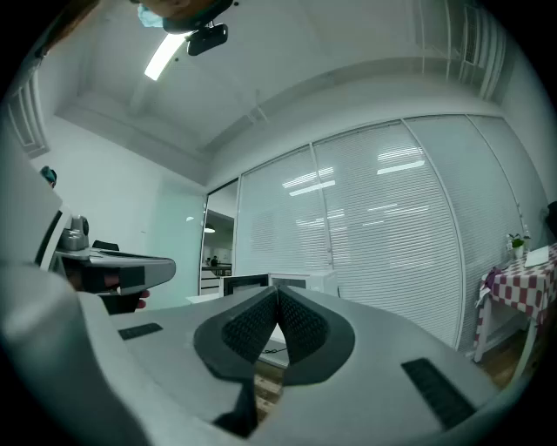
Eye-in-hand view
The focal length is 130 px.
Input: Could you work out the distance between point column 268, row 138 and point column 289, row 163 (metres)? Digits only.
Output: 0.68
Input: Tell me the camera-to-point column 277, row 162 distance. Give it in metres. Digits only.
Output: 1.61
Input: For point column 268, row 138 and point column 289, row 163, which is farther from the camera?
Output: point column 268, row 138
